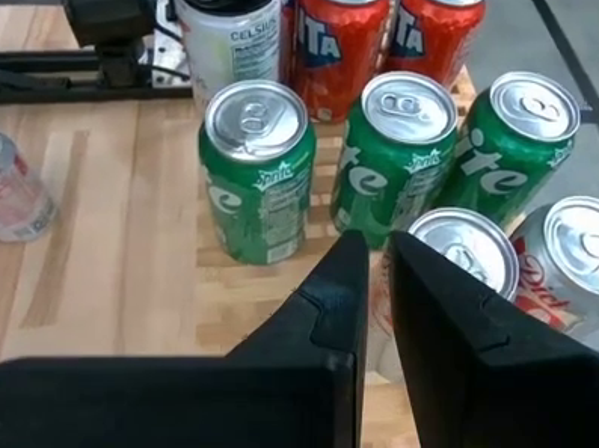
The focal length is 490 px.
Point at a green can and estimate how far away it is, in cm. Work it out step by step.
Position in the image: (258, 141)
Edges: (205, 171), (311, 171)
Span in pixels = 311 - 205 = 106 px
True span ≈ 5.5 cm
Depth = focal length × true span / span in pixels = 490 × 5.5 / 106 = 25.4 cm
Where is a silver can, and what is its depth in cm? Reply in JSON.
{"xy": [580, 243], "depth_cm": 23.5}
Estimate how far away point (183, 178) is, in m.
0.564
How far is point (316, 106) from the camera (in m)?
0.395
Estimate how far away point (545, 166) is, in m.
0.282
